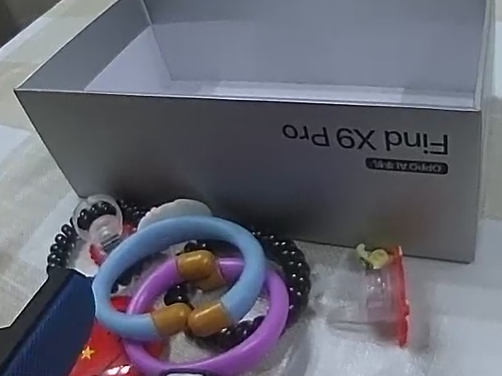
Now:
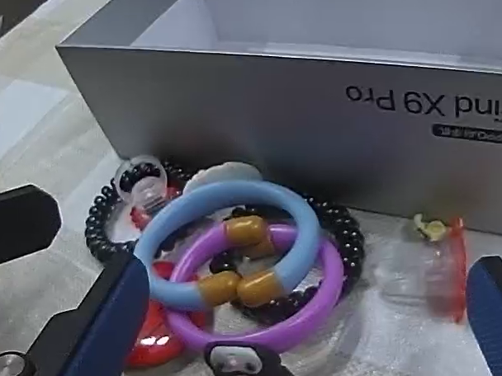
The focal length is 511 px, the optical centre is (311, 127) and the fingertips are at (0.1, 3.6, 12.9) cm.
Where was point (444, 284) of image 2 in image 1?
[385, 310]
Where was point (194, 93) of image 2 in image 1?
[146, 134]
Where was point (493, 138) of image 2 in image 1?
[424, 168]
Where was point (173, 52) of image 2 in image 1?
[125, 96]
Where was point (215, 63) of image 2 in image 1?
[165, 105]
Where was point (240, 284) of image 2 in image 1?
[191, 315]
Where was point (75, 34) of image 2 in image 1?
[33, 78]
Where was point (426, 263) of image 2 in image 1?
[367, 290]
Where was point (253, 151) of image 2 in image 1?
[202, 188]
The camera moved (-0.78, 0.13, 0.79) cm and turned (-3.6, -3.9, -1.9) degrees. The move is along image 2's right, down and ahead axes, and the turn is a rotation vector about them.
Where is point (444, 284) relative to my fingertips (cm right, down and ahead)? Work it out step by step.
In image 1: (385, 310)
Lens distortion: too large to triangulate
Depth: about 13.5 cm
Right of the camera: about 3.7 cm
Down from the camera: about 4.4 cm
Offset = (right, down, depth) - fingertips = (3.7, 4.4, 13.5) - (0.1, 3.6, 12.9) = (3.6, 0.8, 0.6) cm
Between the fingers? maybe
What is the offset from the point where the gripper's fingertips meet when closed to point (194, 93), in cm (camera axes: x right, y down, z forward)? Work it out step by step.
In image 1: (146, 134)
Lens distortion: too large to triangulate
Depth: about 16.9 cm
Right of the camera = (x - centre x) * depth / focal length = (194 - 311) * 16.9 / 511 = -3.9 cm
Down from the camera = (y - centre y) * depth / focal length = (93 - 127) * 16.9 / 511 = -1.1 cm
Offset = (right, down, depth) - fingertips = (-3.9, -1.1, 16.9) - (0.1, 3.6, 12.9) = (-4.0, -4.7, 4.0) cm
Between the fingers? no
